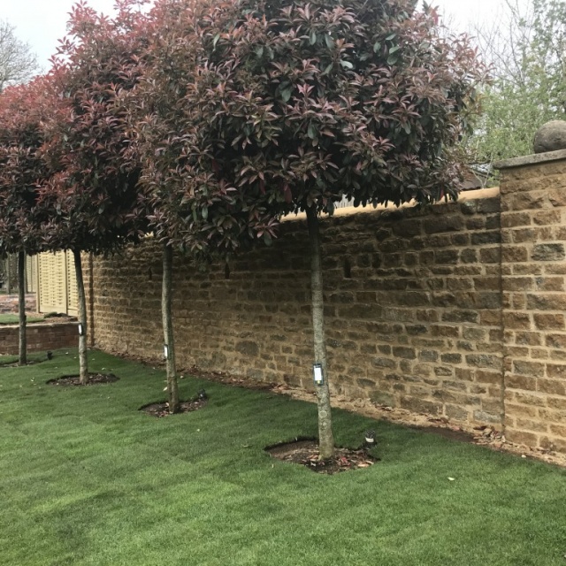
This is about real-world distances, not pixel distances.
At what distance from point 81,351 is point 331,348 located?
185 inches

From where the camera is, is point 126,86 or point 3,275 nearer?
point 126,86

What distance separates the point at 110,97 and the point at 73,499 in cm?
510

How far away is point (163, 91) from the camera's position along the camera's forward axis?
5043 mm

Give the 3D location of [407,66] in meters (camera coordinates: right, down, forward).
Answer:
(1.02, -1.77, 4.48)

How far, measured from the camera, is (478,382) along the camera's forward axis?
546cm

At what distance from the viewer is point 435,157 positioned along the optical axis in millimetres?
5090

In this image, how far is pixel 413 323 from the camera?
6098mm

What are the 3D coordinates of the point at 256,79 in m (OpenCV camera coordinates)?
(-0.20, -1.56, 4.18)

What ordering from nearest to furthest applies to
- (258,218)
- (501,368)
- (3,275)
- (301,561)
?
1. (301,561)
2. (258,218)
3. (501,368)
4. (3,275)

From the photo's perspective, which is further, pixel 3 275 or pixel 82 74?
pixel 3 275

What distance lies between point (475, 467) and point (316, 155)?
288 cm

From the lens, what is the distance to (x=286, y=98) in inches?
163

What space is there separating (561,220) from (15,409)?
7.28m

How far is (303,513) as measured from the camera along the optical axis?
12.9 feet

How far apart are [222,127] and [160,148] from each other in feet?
2.98

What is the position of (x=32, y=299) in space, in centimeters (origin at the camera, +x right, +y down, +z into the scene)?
(-992, 65, 2167)

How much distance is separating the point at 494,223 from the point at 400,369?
2.00 metres

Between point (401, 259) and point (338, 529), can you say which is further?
point (401, 259)

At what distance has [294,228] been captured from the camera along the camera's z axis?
25.5 feet

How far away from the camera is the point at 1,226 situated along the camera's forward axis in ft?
30.8

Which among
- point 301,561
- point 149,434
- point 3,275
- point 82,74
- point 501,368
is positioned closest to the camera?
point 301,561

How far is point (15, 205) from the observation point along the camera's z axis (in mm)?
9406
